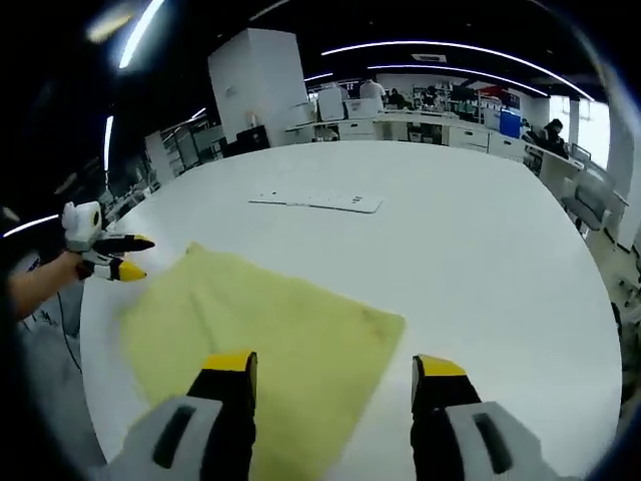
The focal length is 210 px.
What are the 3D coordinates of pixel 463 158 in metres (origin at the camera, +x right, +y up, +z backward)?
(0.428, 0.318, -0.531)

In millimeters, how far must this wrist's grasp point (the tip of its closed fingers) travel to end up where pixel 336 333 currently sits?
52

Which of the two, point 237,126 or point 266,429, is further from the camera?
point 237,126

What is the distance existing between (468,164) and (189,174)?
160.7 cm

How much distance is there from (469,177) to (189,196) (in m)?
0.921

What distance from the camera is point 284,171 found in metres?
0.600

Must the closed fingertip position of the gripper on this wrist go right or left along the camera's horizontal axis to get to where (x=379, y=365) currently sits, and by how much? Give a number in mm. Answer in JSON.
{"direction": "right", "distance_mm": 27}

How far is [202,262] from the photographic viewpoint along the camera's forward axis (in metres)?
0.297

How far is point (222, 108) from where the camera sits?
7.028ft

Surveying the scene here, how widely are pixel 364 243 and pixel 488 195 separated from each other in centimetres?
30.7

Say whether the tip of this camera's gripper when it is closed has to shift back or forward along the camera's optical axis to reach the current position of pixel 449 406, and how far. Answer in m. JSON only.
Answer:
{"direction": "back", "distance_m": 0.073}

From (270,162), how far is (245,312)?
2.326 ft

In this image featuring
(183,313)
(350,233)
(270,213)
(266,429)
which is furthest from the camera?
(270,213)

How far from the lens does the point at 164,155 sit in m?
3.910

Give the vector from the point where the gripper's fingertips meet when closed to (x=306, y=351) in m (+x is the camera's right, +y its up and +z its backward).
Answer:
(-0.031, -0.025, -0.040)

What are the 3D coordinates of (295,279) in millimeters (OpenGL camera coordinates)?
(-39, -25, -239)

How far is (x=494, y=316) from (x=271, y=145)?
2.756 meters

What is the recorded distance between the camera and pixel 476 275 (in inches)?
7.93

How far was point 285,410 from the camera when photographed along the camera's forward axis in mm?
129

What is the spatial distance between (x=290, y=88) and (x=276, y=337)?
10.480ft

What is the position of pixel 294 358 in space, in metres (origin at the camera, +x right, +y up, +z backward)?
(-0.030, -0.086, -0.164)

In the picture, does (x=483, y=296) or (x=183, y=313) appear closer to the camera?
(x=483, y=296)

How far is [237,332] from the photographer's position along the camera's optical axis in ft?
0.625

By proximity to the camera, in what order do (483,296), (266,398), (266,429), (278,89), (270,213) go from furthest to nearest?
(278,89)
(270,213)
(483,296)
(266,398)
(266,429)

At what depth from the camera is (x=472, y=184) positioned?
38.1 cm

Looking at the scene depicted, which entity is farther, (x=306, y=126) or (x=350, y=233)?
(x=306, y=126)

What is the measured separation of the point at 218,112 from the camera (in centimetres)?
220.4
